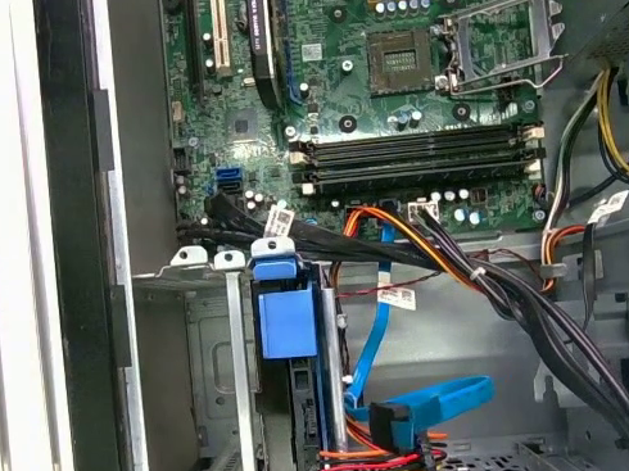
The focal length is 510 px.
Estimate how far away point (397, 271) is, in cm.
29.7
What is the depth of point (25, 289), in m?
0.377
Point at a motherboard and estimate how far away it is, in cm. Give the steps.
Pixel: (320, 104)
Edge pixels: (170, 112), (539, 112)
Span in pixels = 539 − 170 = 369 px
True span ≈ 24.7 cm
Depth = focal length × true span ÷ span in pixels = 510 × 24.7 ÷ 369 = 34.1 cm
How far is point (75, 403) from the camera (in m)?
0.192
